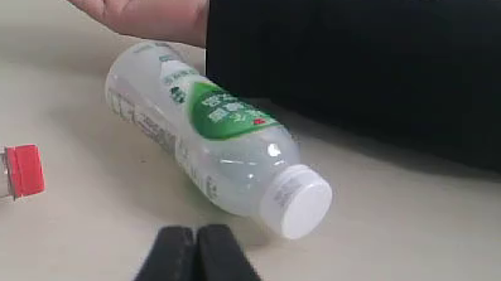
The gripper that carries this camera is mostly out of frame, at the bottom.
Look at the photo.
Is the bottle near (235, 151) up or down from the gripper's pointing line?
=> For pointing at the bottle near (235, 151), the required vertical shift in the gripper's frame is down.
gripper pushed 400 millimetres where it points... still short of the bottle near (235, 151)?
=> No.
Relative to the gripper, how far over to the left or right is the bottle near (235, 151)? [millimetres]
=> The left/right displacement of the bottle near (235, 151) relative to the tool tip is 29 millimetres to the right.
